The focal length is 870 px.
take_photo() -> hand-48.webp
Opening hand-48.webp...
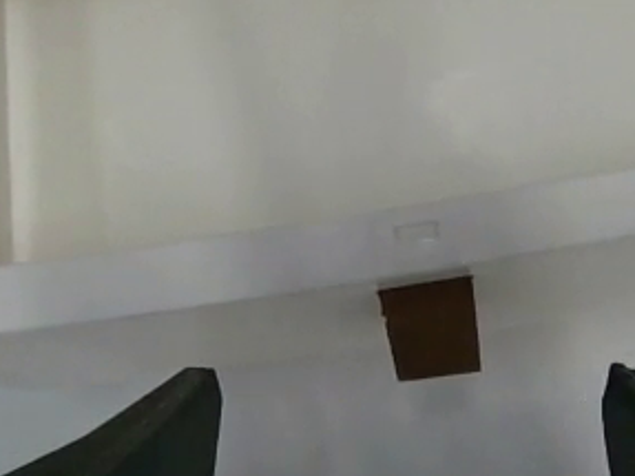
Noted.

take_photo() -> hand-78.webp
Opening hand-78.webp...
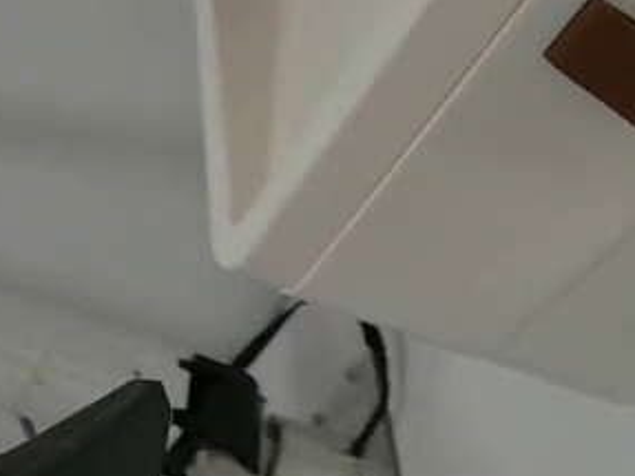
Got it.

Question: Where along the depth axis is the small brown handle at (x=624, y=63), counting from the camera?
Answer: Around 20.3 cm.

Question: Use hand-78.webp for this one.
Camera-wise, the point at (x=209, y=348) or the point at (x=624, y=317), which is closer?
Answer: The point at (x=624, y=317).

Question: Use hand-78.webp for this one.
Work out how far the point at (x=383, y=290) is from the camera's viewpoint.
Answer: Around 27.6 cm.

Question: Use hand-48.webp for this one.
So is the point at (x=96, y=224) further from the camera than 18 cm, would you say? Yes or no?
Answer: Yes.

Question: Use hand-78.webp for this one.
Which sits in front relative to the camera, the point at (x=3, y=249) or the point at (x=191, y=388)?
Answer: The point at (x=191, y=388).

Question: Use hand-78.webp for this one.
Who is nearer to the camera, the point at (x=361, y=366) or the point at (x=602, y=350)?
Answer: The point at (x=602, y=350).

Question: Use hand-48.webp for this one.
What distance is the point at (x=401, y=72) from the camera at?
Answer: Around 25.3 cm.

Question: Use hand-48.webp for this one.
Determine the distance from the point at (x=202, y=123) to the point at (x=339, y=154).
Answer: Around 4.1 cm.

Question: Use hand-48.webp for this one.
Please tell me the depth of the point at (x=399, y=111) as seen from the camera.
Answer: Around 25.0 cm.

